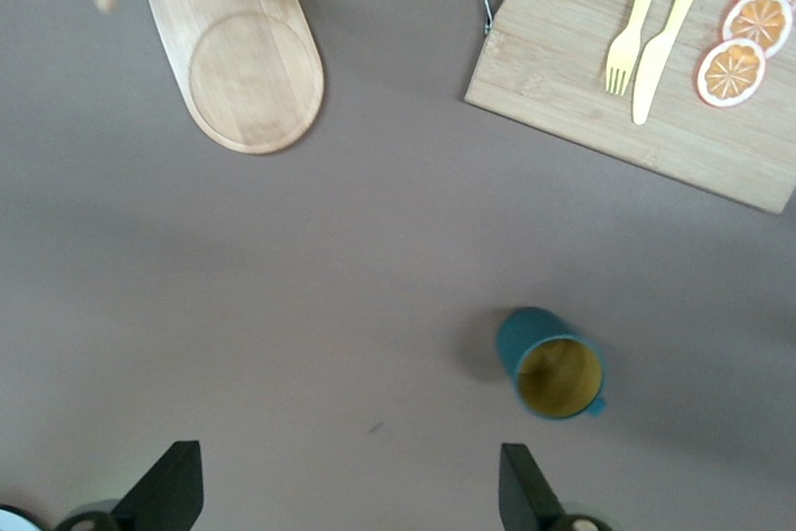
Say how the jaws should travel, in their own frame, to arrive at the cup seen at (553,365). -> 18.8 centimeters right, 5.8 centimeters down, 35.7 centimeters forward
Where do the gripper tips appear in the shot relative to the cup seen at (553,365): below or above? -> below
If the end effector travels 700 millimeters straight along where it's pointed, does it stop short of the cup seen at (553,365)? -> no
